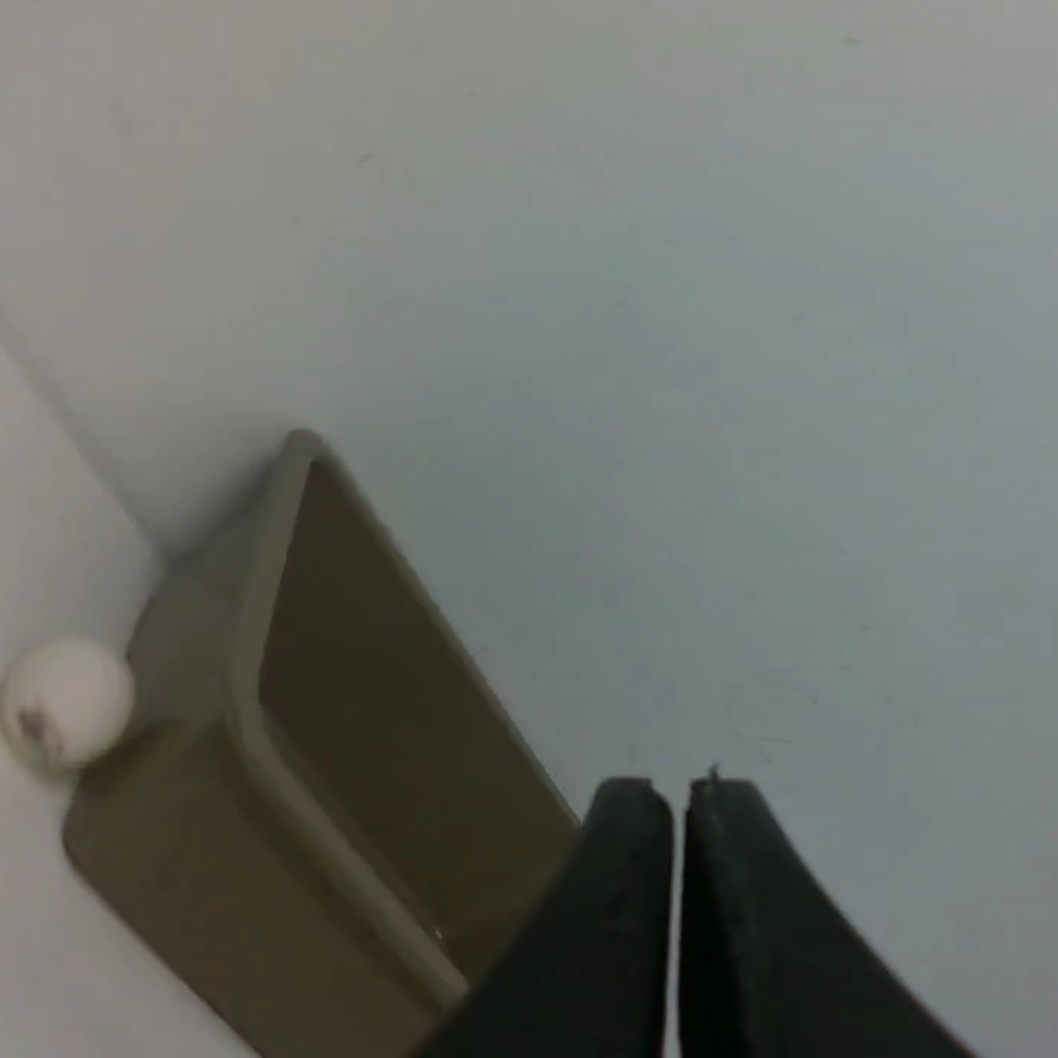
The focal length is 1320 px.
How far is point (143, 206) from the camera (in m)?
0.530
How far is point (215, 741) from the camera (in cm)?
41.1
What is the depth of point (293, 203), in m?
0.535
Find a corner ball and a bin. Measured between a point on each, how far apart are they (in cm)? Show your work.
Corner ball: pixel (65, 704), depth ~ 43.1 cm
Bin: pixel (243, 691), depth ~ 40.8 cm
Gap across the image ~ 6.5 cm
Depth gap = 43.1 - 40.8 = 2.3 cm
Distance = sqrt(gap across the image**2 + depth gap**2) = sqrt(6.5**2 + 2.3**2) = 6.9 cm
